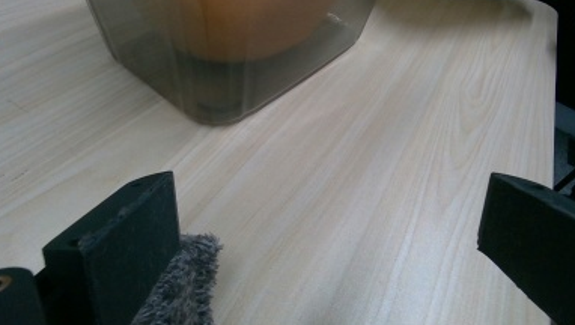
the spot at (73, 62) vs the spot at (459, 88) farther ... spot at (459, 88)
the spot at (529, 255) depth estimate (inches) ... 3
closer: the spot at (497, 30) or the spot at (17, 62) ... spot at (17, 62)
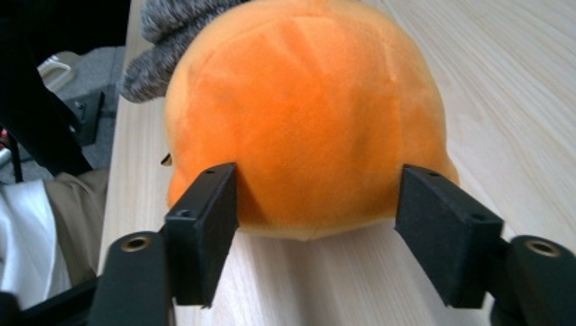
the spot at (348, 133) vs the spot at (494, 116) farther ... spot at (494, 116)
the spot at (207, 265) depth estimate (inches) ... 3
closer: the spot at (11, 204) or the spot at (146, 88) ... spot at (146, 88)
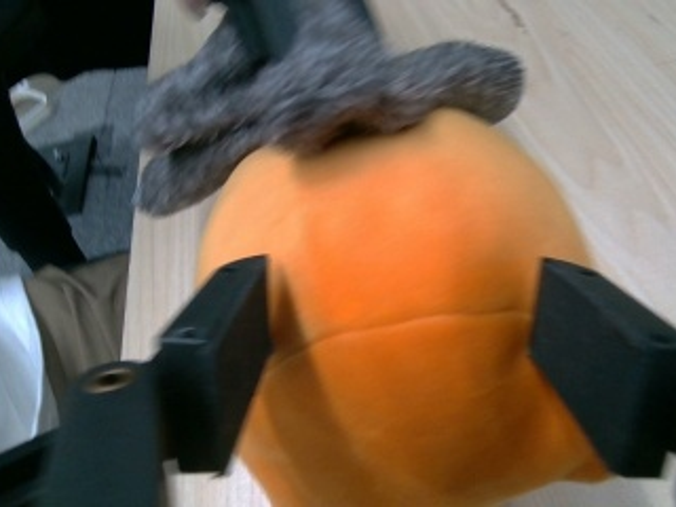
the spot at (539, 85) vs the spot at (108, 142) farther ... spot at (108, 142)
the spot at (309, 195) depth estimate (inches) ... 5
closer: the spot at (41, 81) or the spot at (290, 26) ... spot at (290, 26)
